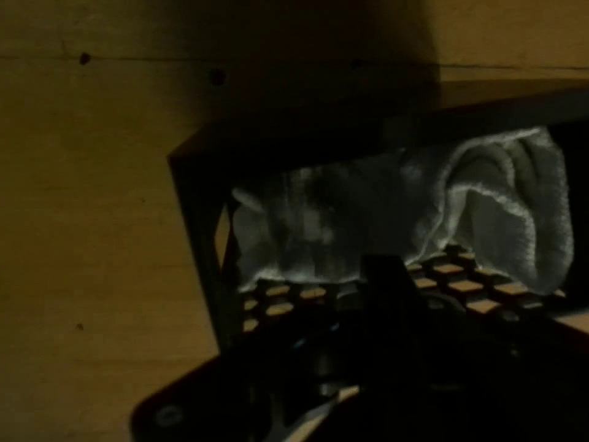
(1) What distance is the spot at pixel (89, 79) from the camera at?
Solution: 9.6in
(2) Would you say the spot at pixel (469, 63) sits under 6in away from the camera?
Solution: no
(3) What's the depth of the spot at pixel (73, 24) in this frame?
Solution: 9.3in
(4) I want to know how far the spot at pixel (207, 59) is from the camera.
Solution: 9.6in
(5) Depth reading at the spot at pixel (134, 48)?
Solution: 9.5in
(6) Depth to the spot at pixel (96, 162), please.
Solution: 10.2in
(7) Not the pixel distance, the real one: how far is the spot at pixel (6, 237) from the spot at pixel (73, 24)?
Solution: 5.1in
